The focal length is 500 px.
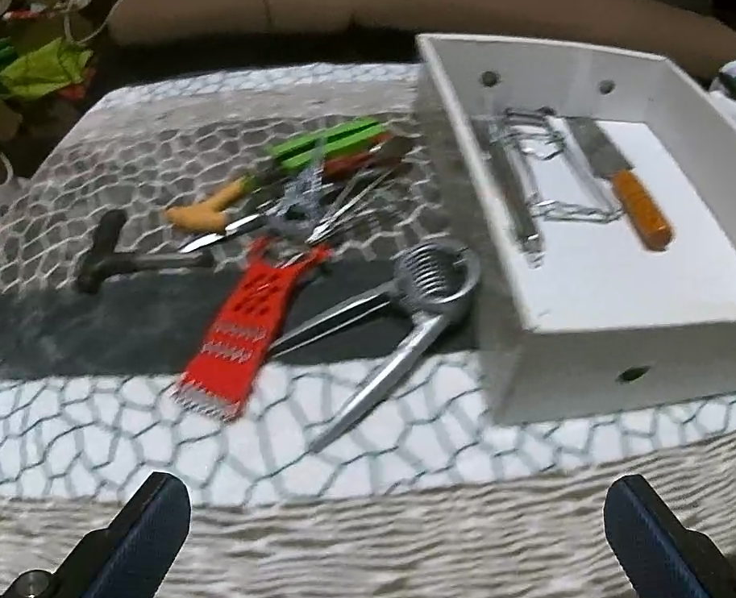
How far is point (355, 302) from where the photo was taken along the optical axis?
33.7 centimetres

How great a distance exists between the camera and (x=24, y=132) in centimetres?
128.7

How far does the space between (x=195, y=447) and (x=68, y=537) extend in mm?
107

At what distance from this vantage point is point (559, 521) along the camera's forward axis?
0.259 m

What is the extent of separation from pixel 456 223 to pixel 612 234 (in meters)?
0.160

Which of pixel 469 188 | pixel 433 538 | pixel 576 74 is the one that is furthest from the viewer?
pixel 576 74

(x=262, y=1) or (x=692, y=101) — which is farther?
(x=262, y=1)

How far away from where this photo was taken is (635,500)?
8.8cm

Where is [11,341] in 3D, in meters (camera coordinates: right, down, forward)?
(-0.300, 0.029, 0.339)

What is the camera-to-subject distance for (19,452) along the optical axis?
279 millimetres

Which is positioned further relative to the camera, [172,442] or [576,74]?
[576,74]

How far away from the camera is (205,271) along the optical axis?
0.388m

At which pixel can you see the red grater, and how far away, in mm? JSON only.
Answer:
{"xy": [244, 342], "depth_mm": 325}

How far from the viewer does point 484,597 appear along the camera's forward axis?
0.232 metres

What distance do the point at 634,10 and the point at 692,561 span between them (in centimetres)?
141.7

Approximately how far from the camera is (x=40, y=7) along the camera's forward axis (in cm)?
104.4

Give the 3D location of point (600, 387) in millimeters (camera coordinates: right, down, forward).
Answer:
(141, 52, 275)

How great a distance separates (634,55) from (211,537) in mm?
631
